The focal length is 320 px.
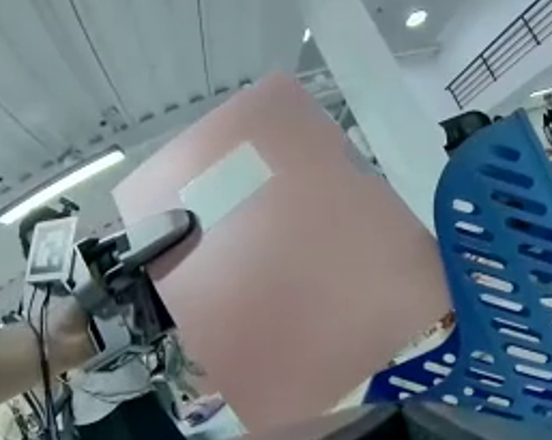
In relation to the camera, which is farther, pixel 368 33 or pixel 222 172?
pixel 368 33

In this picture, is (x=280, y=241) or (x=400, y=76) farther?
(x=400, y=76)

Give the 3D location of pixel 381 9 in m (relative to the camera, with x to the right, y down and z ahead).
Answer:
(1.469, -3.520, 4.677)

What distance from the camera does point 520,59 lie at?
15.461ft

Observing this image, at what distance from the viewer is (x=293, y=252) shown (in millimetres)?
286

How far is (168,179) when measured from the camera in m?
0.348

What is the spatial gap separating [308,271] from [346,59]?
153.4cm

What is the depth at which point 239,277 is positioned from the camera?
0.295 meters

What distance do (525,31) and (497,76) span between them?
111.9 centimetres

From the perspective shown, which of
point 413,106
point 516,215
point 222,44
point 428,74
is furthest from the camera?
point 428,74

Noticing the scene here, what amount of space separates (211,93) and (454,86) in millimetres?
5915

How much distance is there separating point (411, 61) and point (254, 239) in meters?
7.792

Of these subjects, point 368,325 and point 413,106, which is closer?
point 368,325

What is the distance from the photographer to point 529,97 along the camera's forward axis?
493.7cm

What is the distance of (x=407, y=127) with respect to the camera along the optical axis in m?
1.412

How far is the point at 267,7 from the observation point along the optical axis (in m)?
2.226

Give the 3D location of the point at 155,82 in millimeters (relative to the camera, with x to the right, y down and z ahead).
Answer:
(-980, -1045, 2584)

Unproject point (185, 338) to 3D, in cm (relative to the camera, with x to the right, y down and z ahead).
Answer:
(-8.5, 10.4, 30.1)

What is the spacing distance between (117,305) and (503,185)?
1.196ft

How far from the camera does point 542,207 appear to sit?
0.181 metres

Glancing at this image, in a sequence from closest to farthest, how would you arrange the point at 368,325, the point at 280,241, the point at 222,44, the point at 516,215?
the point at 516,215, the point at 368,325, the point at 280,241, the point at 222,44

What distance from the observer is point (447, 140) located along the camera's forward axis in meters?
1.554

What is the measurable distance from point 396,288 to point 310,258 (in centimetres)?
7.8
